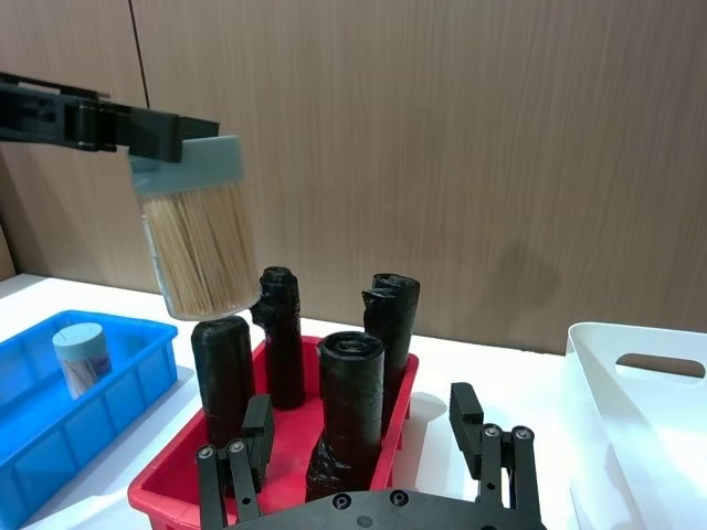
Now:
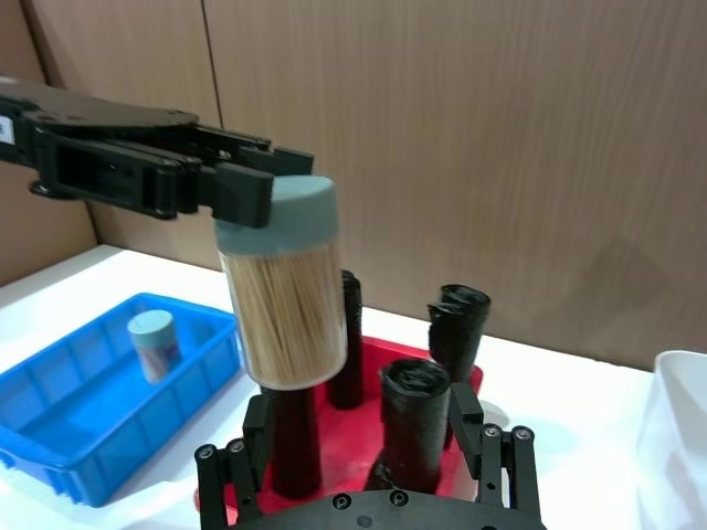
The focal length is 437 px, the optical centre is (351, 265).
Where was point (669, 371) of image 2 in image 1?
[580, 342]
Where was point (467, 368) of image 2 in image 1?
[403, 350]
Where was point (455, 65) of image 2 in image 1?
[378, 81]
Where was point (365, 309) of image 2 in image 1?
[304, 316]
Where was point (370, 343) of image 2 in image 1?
[309, 342]
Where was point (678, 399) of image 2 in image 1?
[591, 367]
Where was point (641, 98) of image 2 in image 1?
[536, 107]
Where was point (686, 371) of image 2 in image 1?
[594, 340]
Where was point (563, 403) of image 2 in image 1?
[495, 388]
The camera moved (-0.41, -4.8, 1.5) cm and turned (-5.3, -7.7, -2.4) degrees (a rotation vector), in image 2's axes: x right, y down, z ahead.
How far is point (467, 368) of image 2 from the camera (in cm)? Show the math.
Match in image 1: (403, 350)
Lens distortion: small
Corrected for the turn = (403, 350) rotated by (5.3, 7.7, 2.4) degrees = (460, 314)
Parallax in y = 314 - 368 = -54 px
Pixels from centre = 314 - 265 = 49 px
Depth = (focal length * move down - pixels from centre * move ahead) / parallax = (437 * (-4.8) - 49 * 1.5) / (-54) = (-2097.6 - 73.5) / (-54) = -2171.1 / (-54) = 40.2 cm
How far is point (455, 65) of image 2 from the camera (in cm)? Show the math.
Match in image 1: (378, 81)
Lens distortion: small
Corrected for the turn = (378, 81) rotated by (5.3, 7.7, 2.4) degrees = (450, 30)
Parallax in y = 30 - 65 = -35 px
Pixels from centre = 30 - 265 = -235 px
Depth = (focal length * move down - pixels from centre * move ahead) / parallax = (437 * (-4.8) - (-235) * 1.5) / (-35) = (-2097.6 - (-352.5)) / (-35) = -1745.1 / (-35) = 49.9 cm
